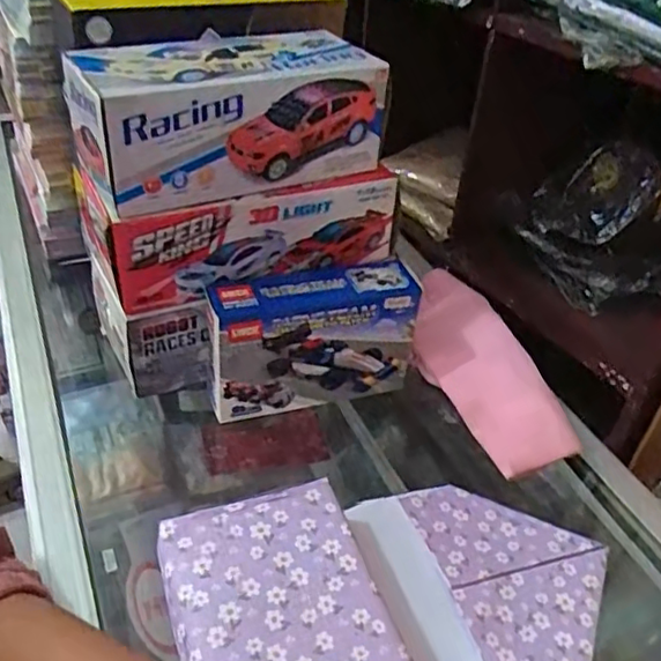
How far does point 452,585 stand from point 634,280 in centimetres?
59.0

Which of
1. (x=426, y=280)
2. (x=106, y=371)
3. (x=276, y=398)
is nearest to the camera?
(x=276, y=398)

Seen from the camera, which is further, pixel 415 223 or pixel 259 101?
pixel 415 223

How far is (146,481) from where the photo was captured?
24.38 inches

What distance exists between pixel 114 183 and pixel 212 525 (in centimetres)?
20.2

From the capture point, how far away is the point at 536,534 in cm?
43.9

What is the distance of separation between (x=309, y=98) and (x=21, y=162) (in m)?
0.315

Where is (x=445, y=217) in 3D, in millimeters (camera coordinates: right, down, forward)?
(165, -162, 993)

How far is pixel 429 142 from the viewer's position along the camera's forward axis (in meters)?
1.031

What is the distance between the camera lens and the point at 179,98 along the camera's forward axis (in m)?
0.388

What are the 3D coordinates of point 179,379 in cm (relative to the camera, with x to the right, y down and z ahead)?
(-10.9, 3.5, 49.9)

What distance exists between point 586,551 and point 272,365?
233mm

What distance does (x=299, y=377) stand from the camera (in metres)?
0.488

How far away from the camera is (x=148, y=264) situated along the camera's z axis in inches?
17.34

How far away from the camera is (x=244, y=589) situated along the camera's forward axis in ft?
1.138

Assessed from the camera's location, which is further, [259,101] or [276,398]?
[276,398]

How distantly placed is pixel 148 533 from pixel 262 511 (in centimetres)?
20.3

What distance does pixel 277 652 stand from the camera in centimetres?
32.5

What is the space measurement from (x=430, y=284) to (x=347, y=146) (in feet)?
0.493

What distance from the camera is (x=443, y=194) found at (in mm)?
999

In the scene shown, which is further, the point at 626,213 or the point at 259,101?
the point at 626,213

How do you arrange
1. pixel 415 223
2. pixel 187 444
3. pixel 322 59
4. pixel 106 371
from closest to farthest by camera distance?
pixel 322 59 < pixel 106 371 < pixel 187 444 < pixel 415 223

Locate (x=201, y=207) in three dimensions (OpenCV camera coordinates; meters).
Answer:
(-0.081, -0.077, 0.436)
